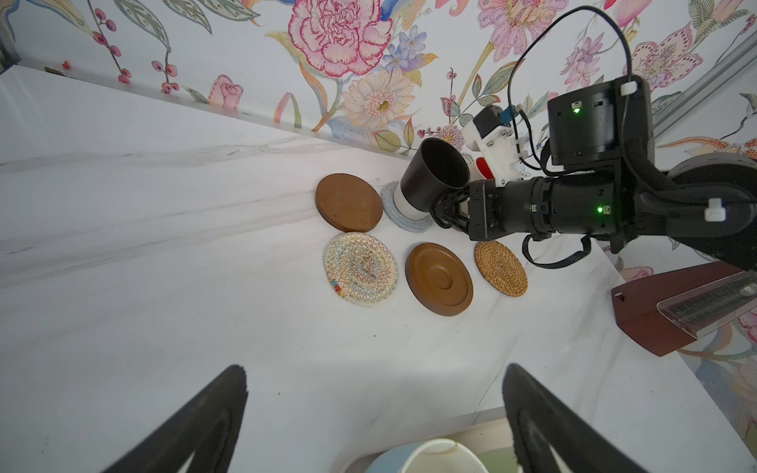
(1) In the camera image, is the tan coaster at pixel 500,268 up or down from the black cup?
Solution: down
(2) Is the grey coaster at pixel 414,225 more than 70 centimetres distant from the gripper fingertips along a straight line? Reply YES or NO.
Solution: NO.
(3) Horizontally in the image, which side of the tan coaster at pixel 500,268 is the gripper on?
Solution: left
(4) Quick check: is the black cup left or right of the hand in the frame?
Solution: right
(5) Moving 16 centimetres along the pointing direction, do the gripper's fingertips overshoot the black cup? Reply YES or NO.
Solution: NO.
